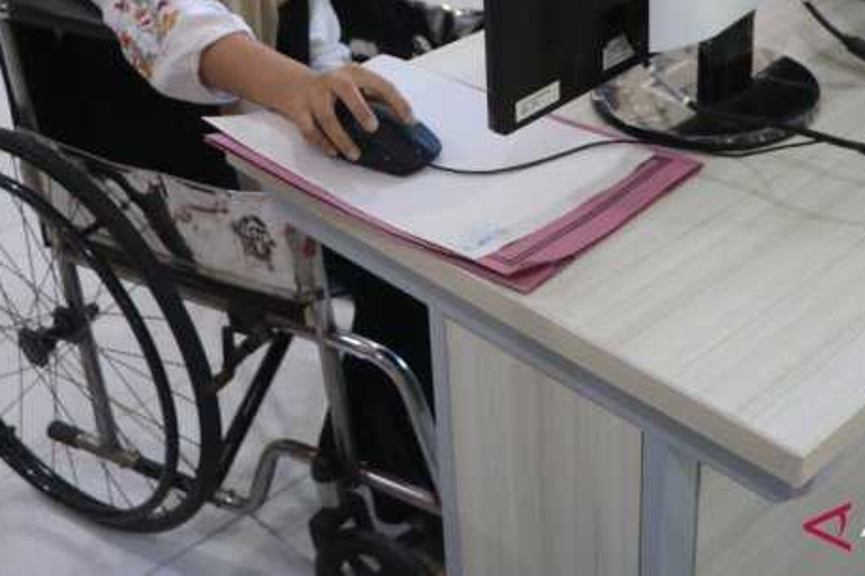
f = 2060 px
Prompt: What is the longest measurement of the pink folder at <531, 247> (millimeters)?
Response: 348 mm

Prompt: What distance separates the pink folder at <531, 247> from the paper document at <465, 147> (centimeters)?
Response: 15.1 cm

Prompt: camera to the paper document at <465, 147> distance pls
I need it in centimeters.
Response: 159.9 cm

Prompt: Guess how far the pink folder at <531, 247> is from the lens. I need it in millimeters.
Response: 1474 mm

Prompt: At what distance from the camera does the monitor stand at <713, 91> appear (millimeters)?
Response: 1664 mm

